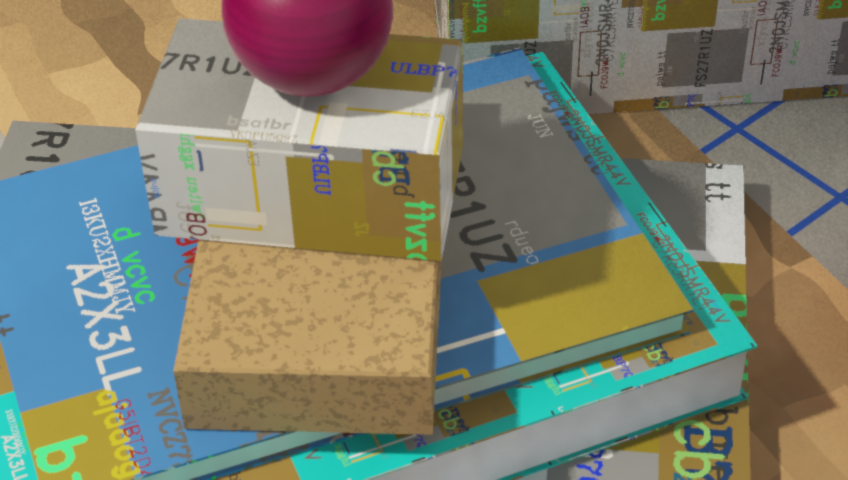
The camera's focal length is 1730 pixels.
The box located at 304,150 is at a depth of 433 millimeters.
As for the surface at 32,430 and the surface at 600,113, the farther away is the surface at 600,113.
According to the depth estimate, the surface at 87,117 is 608 millimeters from the camera.
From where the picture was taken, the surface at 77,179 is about 516 millimeters away.
